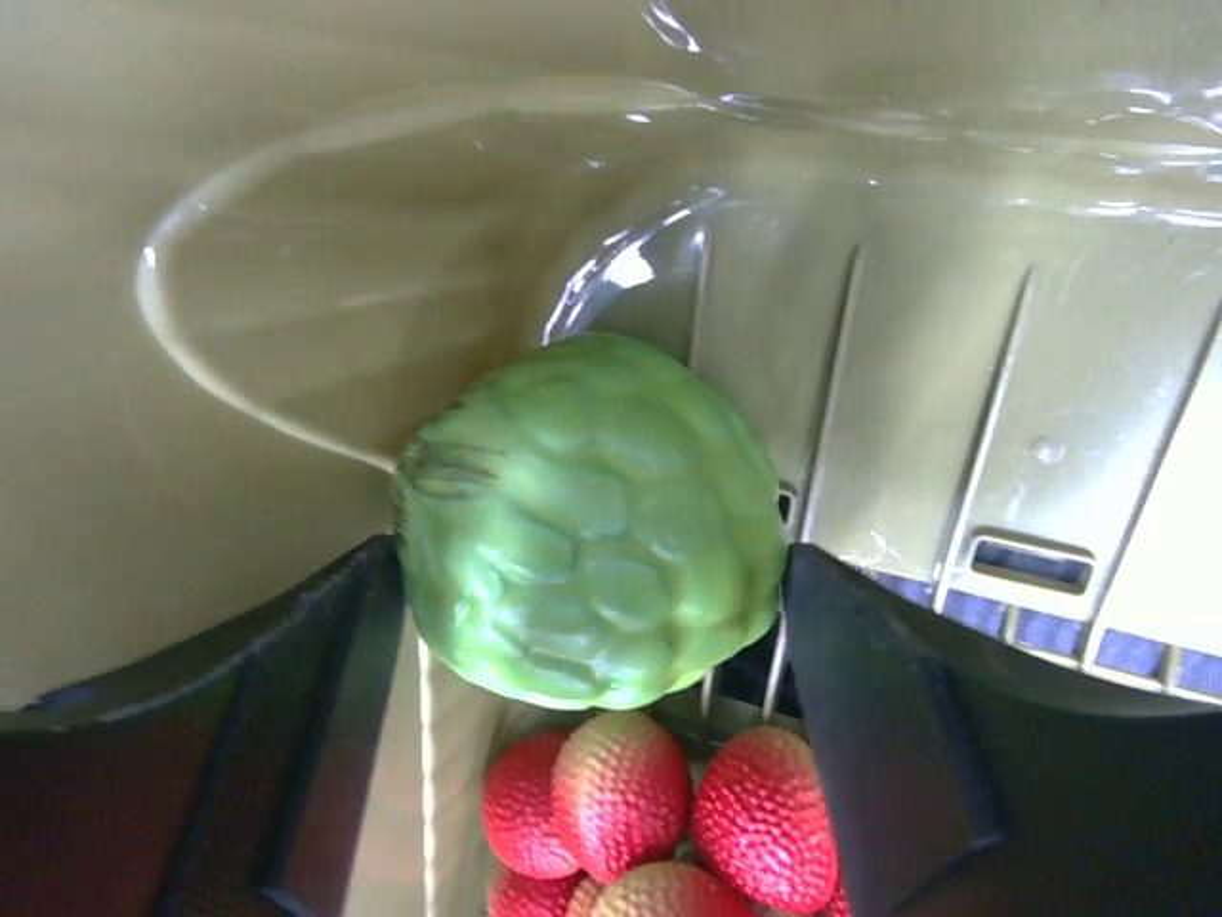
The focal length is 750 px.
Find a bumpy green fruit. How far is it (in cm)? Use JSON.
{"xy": [592, 545], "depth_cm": 12.0}
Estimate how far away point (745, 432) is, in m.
0.139
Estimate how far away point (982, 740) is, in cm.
7.2
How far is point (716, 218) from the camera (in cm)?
15.8
